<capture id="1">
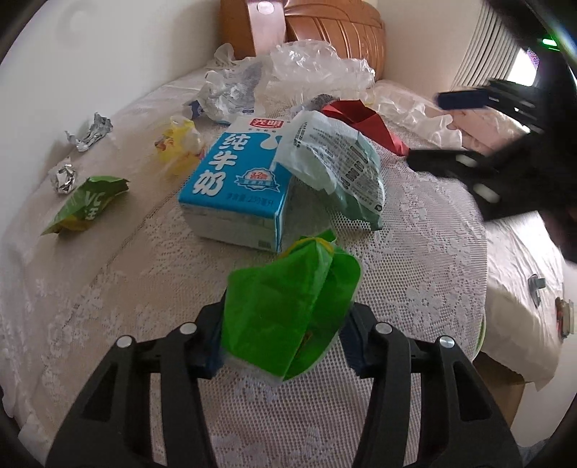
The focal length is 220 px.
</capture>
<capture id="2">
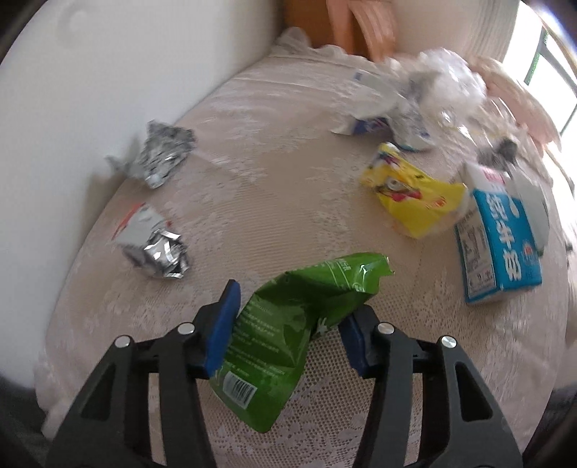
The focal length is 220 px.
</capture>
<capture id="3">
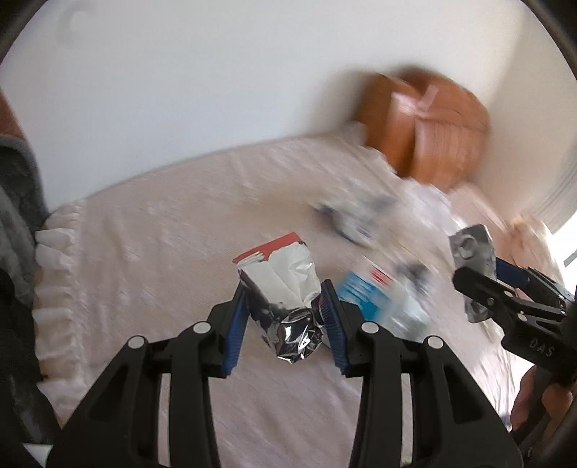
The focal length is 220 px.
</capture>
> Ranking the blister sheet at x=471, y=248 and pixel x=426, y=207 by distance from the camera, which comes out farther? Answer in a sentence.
The farther one is pixel x=426, y=207.
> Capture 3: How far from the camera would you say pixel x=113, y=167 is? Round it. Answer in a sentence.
It's 11 inches away.
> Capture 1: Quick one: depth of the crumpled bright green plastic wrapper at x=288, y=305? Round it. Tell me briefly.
Roughly 3 inches.
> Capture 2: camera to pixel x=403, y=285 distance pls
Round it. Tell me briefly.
5 inches.
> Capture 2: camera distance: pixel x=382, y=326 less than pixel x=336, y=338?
yes
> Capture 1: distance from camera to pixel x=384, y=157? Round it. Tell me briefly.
Depth: 9 inches.
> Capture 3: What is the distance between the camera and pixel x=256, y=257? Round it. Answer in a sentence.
Pixel x=256, y=257 sits about 4 inches away.
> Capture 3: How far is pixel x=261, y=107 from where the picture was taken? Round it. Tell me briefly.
Maybe 14 inches.
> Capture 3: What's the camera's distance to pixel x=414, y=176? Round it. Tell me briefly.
About 22 inches from the camera.
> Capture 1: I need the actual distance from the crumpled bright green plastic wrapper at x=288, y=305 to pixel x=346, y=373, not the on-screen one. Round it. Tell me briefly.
About 3 inches.
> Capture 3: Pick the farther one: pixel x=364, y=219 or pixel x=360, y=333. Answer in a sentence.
Pixel x=364, y=219 is more distant.
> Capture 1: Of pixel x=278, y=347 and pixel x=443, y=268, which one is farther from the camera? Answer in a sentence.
Pixel x=443, y=268 lies farther out.
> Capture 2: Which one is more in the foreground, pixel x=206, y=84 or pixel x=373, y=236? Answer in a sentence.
Pixel x=373, y=236 is the nearer one.
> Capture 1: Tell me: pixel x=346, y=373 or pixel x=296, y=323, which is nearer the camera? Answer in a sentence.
Pixel x=296, y=323 is nearer.
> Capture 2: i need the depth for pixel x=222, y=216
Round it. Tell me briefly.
About 6 inches.
